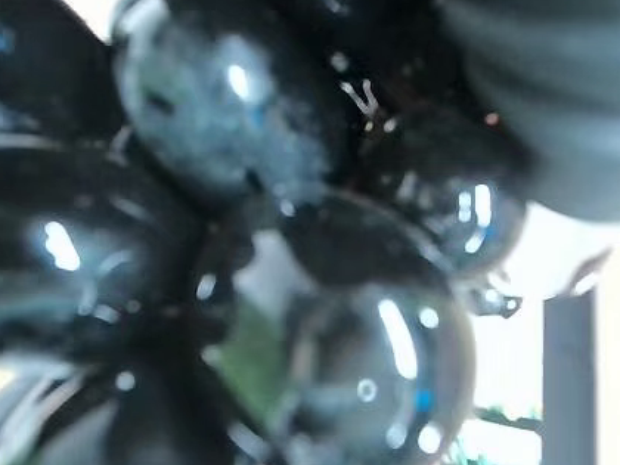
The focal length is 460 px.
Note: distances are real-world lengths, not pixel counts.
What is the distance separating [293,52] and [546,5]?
33 mm

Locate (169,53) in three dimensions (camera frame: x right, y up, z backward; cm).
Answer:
(-1.9, 2.4, -6.4)

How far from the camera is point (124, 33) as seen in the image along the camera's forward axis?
6.7cm

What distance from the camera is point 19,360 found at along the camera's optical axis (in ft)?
0.203

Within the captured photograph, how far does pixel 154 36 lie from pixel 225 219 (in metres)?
0.026

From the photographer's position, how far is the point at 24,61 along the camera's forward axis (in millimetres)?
68

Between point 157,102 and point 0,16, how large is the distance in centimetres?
2.3

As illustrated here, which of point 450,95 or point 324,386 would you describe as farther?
point 450,95

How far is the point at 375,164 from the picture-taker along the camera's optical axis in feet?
0.235

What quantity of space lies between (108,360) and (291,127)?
0.041 meters

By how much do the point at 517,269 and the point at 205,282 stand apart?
0.064m

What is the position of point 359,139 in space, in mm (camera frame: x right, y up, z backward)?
(8, 15, -76)

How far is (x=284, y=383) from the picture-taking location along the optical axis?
0.056 meters

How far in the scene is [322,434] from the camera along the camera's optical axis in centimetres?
5.4

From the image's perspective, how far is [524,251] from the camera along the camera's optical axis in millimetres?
88

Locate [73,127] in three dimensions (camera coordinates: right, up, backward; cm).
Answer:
(-3.4, 1.5, -7.1)

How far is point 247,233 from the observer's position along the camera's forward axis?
0.203 ft

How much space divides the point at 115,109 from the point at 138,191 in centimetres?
1.7

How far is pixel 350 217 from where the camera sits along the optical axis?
2.39 inches
